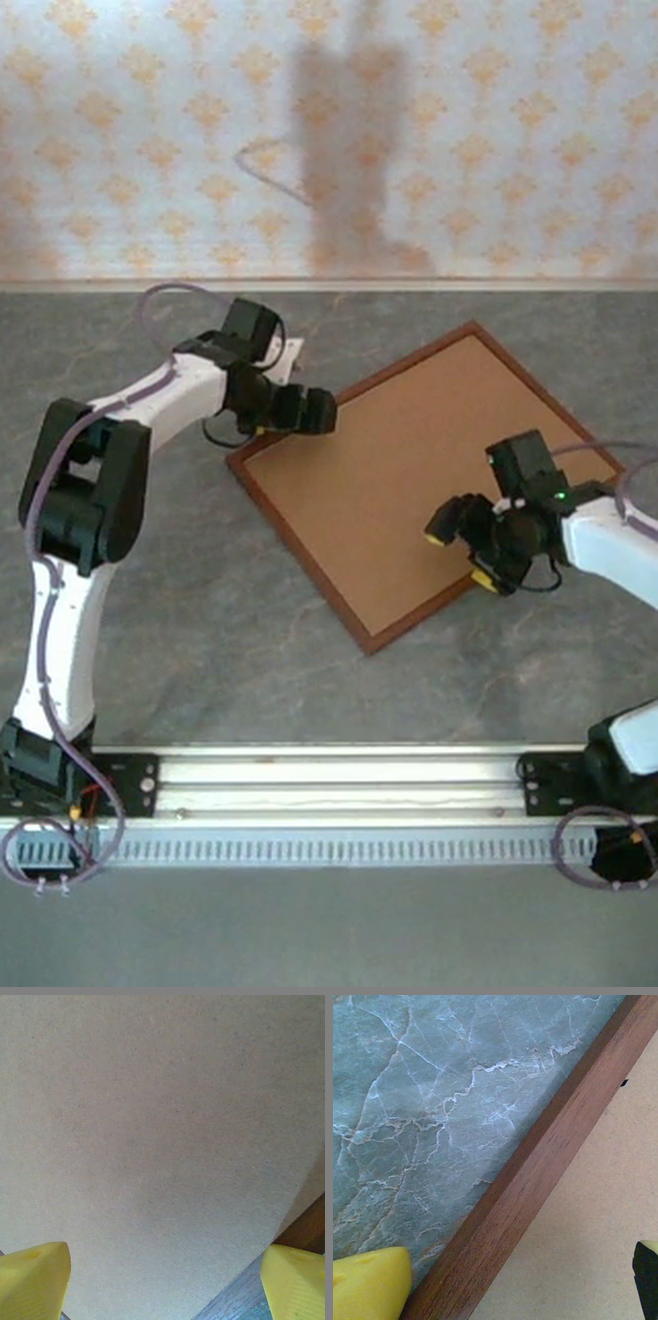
Seen from the camera, the moulding near (537, 1174) lies at a depth of 93 mm.
The lateral offset of the moulding near (537, 1174) from the gripper fingertips is 5 mm right.
